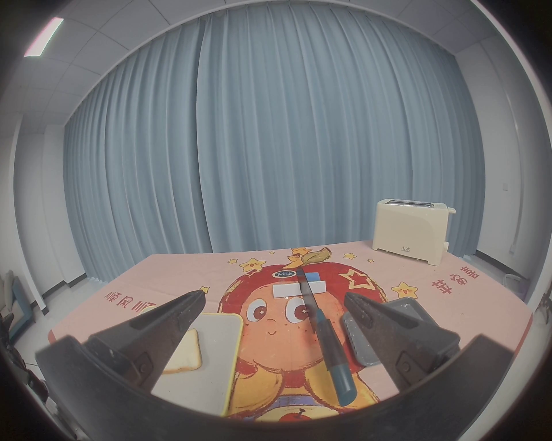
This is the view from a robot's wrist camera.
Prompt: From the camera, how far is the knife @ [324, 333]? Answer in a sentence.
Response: The distance between the lens and the knife @ [324, 333] is 152 millimetres.

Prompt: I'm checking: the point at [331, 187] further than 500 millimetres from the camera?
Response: yes

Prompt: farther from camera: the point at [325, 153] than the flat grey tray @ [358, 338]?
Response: yes

